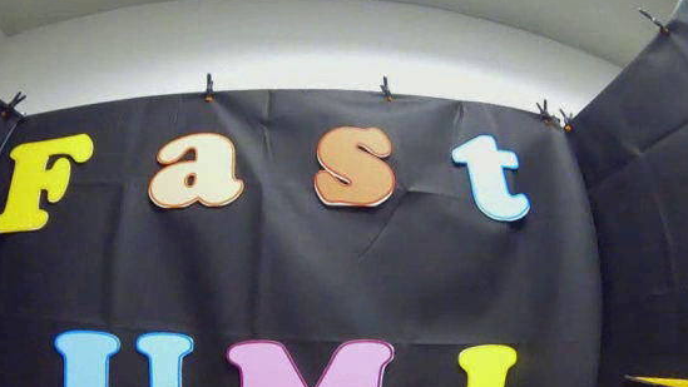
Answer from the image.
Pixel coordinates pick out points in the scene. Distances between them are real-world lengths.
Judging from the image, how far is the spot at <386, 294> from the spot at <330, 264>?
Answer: about 107 mm
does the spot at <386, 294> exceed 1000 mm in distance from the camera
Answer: no
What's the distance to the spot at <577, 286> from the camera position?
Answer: about 685 mm
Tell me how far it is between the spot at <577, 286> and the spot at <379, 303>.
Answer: about 421 mm
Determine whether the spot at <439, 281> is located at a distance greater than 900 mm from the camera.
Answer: no
